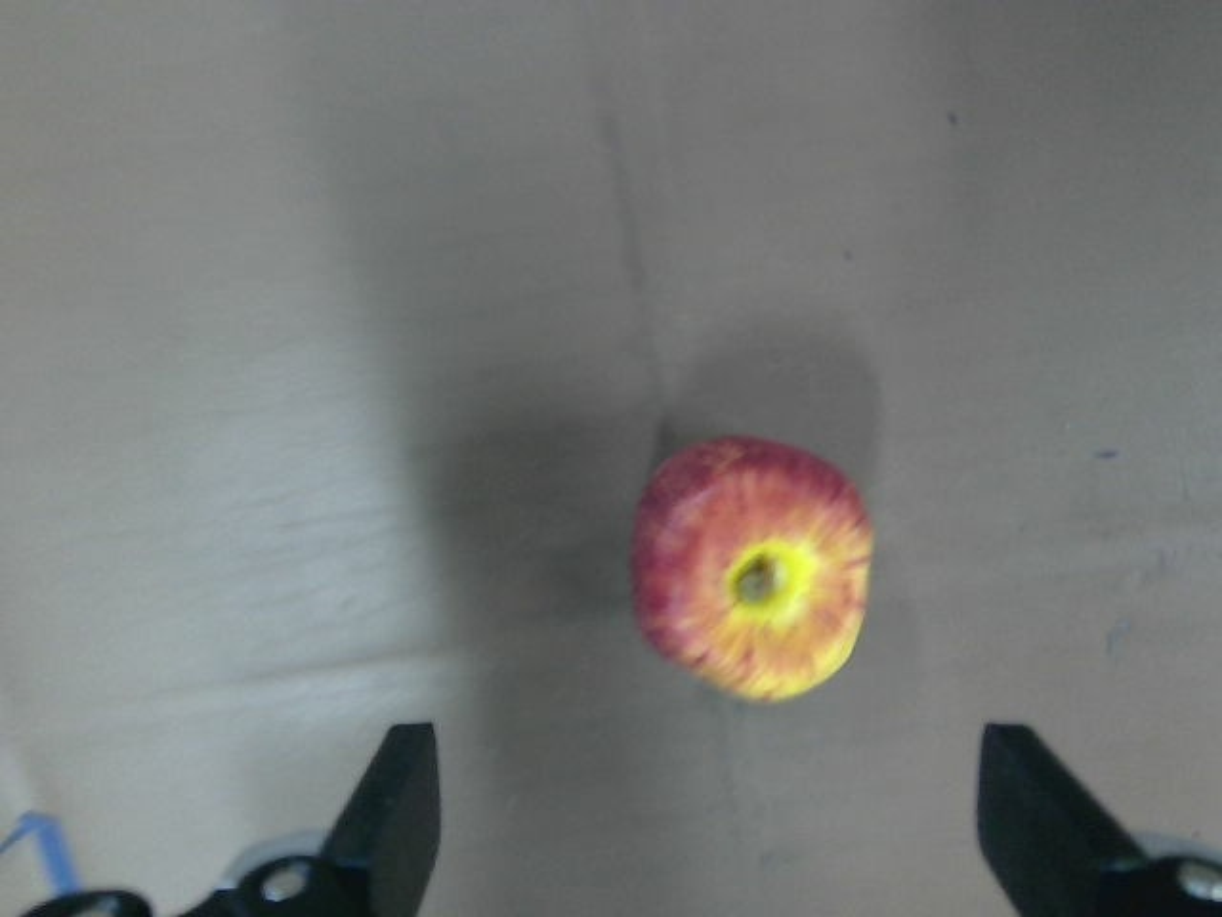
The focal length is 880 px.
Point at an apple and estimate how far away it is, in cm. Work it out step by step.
Position in the image: (753, 535)
Opposite edges: (734, 691), (765, 439)
Apparent size = √((765 - 734)² + (691 - 439)²) = 254 px
True size ≈ 7.6 cm
Depth = focal length × true size / apparent size = 880 × 7.6 / 254 = 26.3 cm
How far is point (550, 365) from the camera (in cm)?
29.9
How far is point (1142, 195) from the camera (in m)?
0.29
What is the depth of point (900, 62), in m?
0.28
